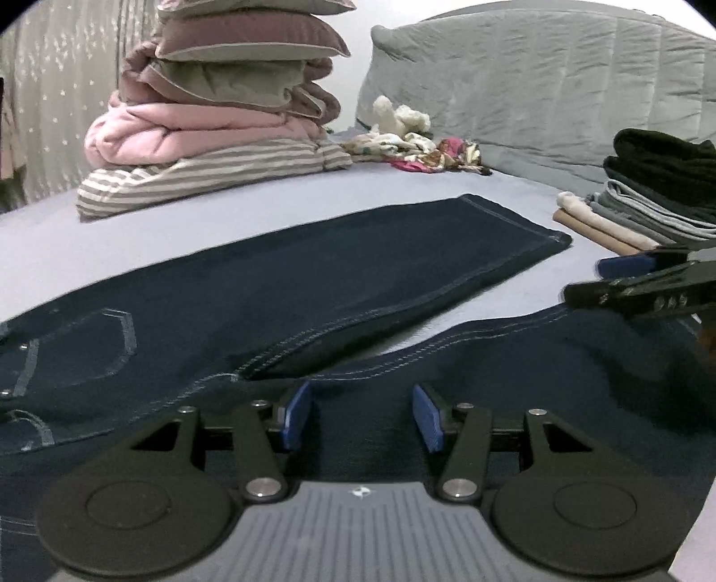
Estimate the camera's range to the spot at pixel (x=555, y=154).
72.1 cm, roughly.
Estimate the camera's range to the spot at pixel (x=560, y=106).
67.5 cm, roughly.
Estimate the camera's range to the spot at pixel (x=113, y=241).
39.9 cm, roughly.
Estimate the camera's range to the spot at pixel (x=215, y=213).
48.0 cm, roughly.
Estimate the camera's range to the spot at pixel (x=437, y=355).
19.9 cm, roughly.
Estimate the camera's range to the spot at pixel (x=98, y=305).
23.8 cm, roughly.
